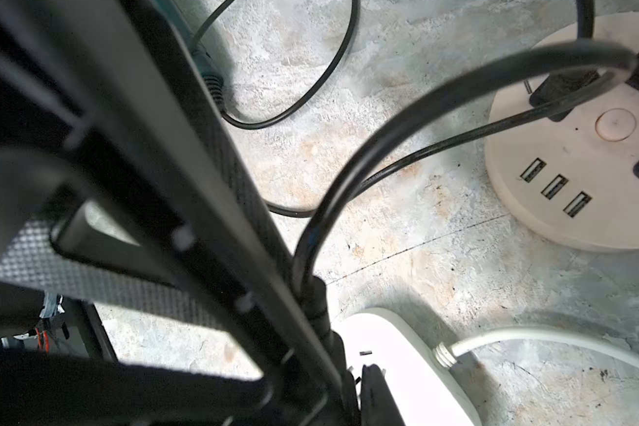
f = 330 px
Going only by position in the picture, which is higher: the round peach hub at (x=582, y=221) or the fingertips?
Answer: the round peach hub at (x=582, y=221)
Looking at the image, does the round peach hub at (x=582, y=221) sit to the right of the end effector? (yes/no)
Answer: yes
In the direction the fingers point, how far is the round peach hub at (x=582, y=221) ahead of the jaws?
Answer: 2.8 in
